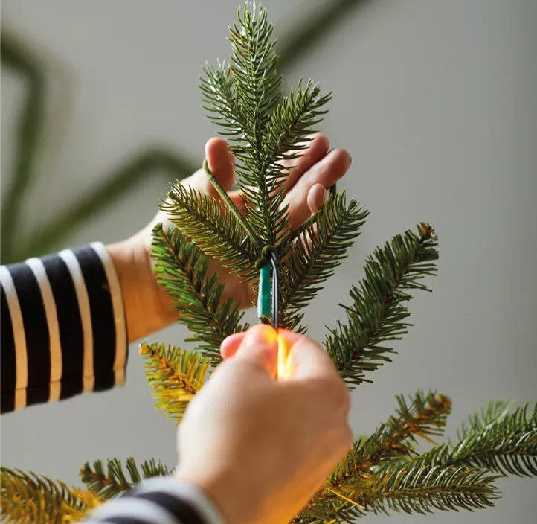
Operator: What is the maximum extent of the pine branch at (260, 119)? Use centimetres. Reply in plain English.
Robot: 16.0 centimetres or so.
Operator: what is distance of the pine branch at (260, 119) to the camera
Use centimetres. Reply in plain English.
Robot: 58.6 centimetres.
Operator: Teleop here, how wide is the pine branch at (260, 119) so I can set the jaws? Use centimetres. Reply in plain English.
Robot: Somewhere near 7.2 centimetres.
